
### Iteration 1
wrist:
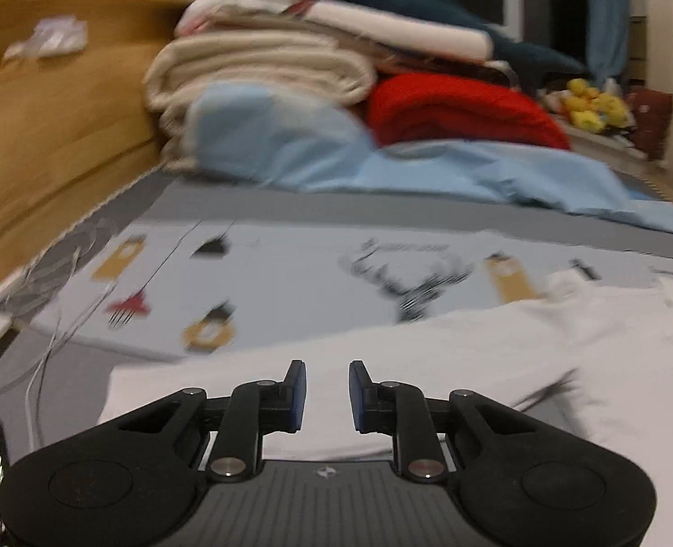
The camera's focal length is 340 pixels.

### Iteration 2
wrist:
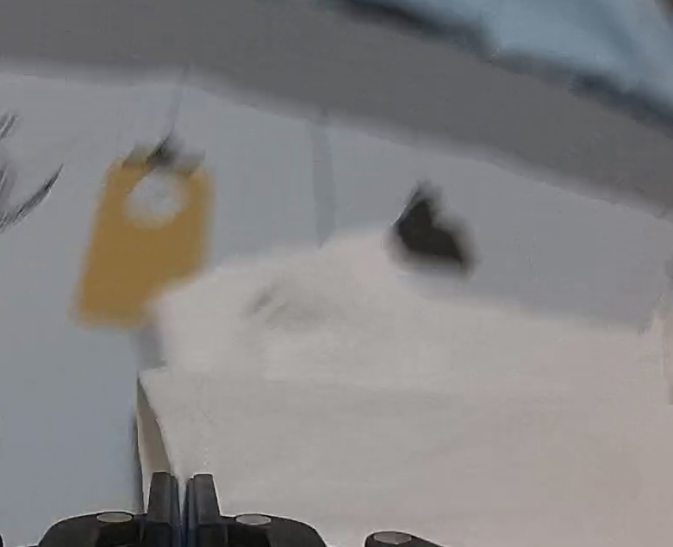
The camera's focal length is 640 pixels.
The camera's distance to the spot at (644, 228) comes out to 49.6 cm.
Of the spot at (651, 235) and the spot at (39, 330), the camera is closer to the spot at (39, 330).
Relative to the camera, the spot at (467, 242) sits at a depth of 40.7 cm.
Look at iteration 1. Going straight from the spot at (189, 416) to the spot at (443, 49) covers 89.1 cm.
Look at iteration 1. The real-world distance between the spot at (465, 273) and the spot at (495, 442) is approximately 39.7 cm.
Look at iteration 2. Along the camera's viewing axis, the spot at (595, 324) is 40.5 cm out.
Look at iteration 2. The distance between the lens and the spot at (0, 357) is 26.0 cm.
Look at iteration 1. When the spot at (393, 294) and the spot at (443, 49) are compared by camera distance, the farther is the spot at (443, 49).
